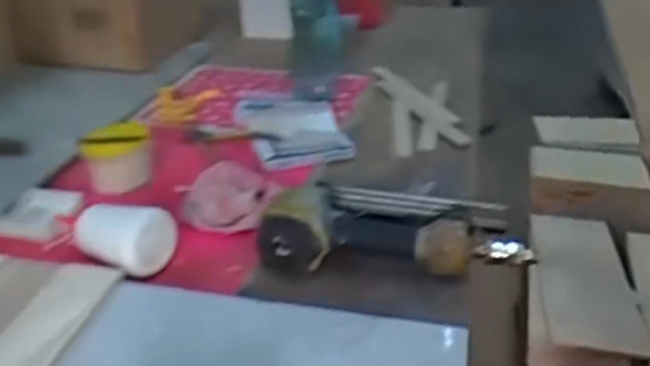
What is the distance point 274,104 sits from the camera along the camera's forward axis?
1020 mm

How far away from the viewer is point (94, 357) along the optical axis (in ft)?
1.662

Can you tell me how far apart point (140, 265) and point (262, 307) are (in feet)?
0.440

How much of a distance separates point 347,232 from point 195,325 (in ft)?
0.573

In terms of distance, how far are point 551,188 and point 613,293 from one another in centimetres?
16.5

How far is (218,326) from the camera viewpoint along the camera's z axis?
54.8 cm

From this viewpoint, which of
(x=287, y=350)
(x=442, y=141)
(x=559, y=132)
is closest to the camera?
(x=287, y=350)

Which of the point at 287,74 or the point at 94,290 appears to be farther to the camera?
the point at 287,74

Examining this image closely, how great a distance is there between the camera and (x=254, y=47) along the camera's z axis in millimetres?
1475

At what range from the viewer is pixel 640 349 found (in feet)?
2.188

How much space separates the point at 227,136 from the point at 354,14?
653 millimetres

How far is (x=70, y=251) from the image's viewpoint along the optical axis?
28.36 inches

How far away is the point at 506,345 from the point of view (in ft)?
3.180

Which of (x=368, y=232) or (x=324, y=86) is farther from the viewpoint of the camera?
(x=324, y=86)

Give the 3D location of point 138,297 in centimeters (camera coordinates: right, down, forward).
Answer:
(-16.4, 10.1, 58.1)

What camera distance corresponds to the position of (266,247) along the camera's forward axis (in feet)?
2.036

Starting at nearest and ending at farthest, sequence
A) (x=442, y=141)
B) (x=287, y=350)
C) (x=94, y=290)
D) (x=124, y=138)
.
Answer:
1. (x=287, y=350)
2. (x=94, y=290)
3. (x=124, y=138)
4. (x=442, y=141)

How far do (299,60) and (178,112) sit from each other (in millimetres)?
221

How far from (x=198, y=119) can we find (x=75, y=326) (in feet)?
1.612

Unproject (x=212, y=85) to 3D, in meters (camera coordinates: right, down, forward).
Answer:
(-0.194, -0.168, 1.140)

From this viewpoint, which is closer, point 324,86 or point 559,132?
point 559,132

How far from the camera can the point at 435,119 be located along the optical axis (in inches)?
38.29

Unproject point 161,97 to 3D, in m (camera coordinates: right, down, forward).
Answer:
(-0.259, -0.136, 1.046)
